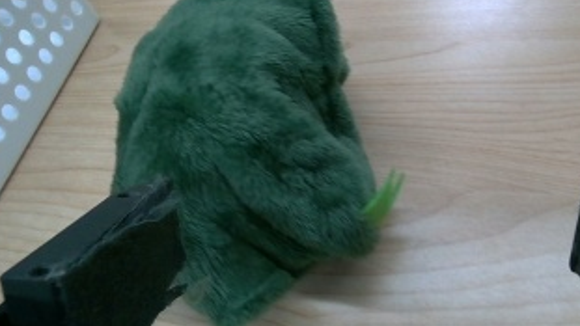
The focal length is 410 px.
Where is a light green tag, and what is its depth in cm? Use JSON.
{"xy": [381, 198], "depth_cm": 14.4}
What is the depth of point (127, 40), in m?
0.289
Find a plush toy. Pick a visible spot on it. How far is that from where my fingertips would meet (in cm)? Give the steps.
Where the fingertips would meet: at (374, 192), depth: about 11.2 cm
Plush toy: at (247, 122), depth: about 13.6 cm
Forward = object depth - fingertip depth = 13.6 - 11.2 = 2.4 cm
Right of the fingertips: about -4.1 cm
Down from the fingertips: about -2.2 cm
Straight-line distance = sqrt(forward^2 + right^2 + down^2) = sqrt(2.4^2 + (-4.1)^2 + (-2.2)^2) = 5.2 cm
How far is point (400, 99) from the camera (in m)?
0.226
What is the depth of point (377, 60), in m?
0.242
